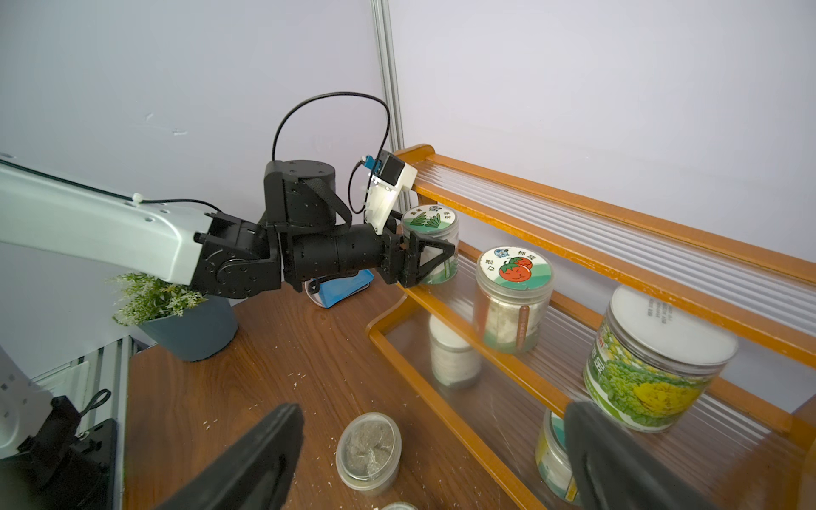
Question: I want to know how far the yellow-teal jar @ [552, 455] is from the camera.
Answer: ~31.2 cm

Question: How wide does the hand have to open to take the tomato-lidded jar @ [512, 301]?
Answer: ~7.7 cm

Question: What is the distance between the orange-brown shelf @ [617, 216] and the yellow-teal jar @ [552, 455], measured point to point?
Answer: ~24.6 cm

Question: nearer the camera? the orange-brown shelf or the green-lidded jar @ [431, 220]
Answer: the orange-brown shelf

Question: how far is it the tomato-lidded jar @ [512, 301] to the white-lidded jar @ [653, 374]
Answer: ~12.2 cm

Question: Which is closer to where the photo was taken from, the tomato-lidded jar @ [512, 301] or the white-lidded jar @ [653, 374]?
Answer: the white-lidded jar

